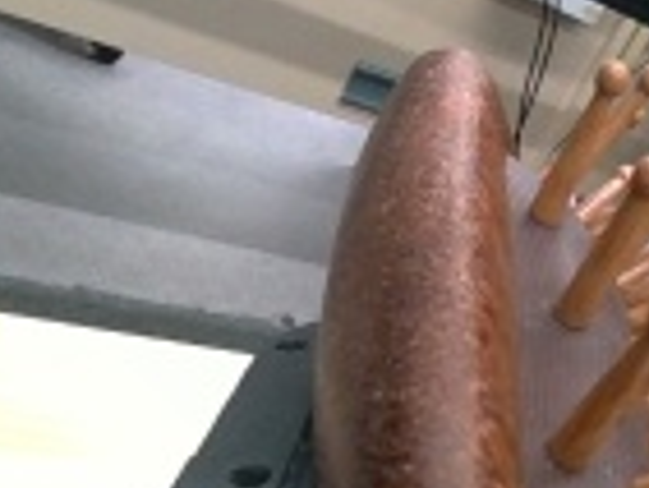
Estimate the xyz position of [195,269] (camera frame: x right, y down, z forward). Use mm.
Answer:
(-191, 42, 1586)

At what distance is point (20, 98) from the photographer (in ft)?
5.94

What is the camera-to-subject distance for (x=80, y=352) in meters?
0.37

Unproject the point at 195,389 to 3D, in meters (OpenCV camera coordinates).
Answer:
(-0.045, 0.053, 0.369)

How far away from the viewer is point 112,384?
1.164 feet

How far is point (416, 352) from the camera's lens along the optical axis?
0.07 m

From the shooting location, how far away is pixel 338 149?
2.20 meters

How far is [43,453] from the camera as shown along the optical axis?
303mm

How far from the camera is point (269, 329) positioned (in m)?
1.53

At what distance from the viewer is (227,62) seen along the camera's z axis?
1.39 m

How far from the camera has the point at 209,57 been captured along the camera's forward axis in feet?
4.53

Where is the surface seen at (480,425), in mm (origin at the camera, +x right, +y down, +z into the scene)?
(11, 13, 69)
